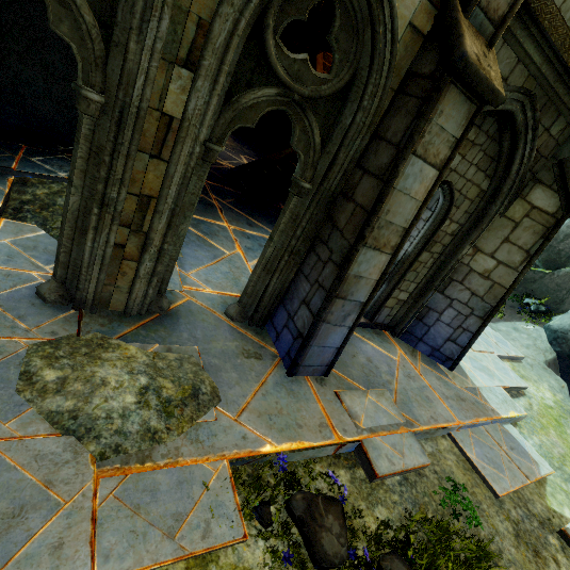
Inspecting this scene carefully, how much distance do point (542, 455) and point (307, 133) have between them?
7.28m

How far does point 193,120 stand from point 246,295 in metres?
2.40

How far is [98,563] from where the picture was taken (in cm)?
222

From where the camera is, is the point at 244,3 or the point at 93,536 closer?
the point at 93,536

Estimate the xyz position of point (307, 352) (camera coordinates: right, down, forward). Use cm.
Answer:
(31, 90, 448)

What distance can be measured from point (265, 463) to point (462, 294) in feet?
16.4

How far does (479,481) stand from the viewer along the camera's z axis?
482cm

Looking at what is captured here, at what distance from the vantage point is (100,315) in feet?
13.1

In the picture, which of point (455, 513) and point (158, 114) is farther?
point (455, 513)

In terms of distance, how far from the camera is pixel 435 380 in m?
6.28

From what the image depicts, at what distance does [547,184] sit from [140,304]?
6465mm

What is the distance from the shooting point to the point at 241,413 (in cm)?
370

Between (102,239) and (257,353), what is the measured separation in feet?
7.55

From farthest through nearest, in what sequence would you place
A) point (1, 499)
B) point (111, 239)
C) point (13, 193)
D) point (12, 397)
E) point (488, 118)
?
point (13, 193) > point (488, 118) > point (111, 239) > point (12, 397) > point (1, 499)

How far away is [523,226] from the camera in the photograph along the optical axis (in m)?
5.75

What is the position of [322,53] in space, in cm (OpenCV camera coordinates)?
(134, -802, 1221)

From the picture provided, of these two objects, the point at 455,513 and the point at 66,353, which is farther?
the point at 455,513

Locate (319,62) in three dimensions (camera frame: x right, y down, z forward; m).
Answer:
(1.21, -7.63, 12.05)

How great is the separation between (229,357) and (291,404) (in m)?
0.98

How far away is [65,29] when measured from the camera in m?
2.73

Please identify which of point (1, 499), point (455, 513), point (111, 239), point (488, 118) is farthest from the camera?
point (488, 118)

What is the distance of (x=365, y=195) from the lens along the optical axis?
154 inches

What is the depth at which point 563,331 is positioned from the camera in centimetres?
1133
